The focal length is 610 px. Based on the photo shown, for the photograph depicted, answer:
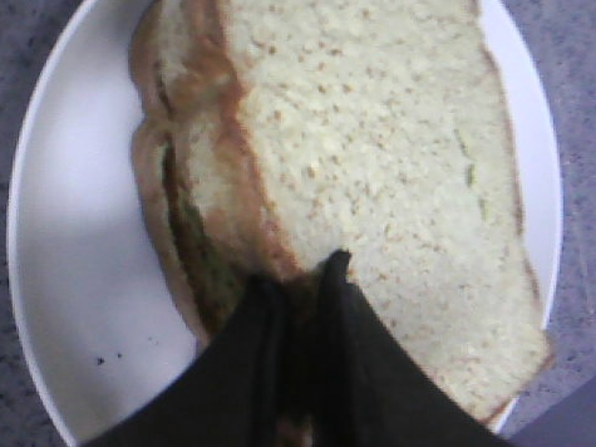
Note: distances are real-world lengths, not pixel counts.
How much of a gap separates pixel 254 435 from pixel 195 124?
0.064 meters

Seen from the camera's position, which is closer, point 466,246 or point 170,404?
point 170,404

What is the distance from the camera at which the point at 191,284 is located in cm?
13.7

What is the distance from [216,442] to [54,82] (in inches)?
3.75

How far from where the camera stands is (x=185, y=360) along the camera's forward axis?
16.7cm

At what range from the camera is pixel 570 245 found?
26.3 centimetres

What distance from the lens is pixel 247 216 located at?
0.369 ft

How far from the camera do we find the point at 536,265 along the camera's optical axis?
0.741 ft

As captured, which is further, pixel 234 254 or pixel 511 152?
pixel 511 152

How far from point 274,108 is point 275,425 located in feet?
0.189

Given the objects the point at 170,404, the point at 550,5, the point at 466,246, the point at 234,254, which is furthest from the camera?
the point at 550,5

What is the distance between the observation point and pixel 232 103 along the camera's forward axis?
11.0 centimetres

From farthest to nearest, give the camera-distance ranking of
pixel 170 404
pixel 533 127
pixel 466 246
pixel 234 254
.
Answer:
pixel 533 127, pixel 466 246, pixel 234 254, pixel 170 404

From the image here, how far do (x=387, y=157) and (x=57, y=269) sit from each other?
80mm

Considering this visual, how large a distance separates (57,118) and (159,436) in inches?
3.69

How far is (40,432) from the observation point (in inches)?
5.99

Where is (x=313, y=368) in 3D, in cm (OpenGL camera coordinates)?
(0.3, -2.6, -11.1)

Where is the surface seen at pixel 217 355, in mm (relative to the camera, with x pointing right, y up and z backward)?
(-11, -18, -87)

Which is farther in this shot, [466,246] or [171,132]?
[466,246]

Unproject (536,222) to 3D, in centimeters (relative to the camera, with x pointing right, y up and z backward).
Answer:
(8.8, 0.0, -22.6)

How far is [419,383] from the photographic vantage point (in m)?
0.082

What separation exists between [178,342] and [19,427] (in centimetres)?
4.1

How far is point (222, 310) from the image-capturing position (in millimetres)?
129
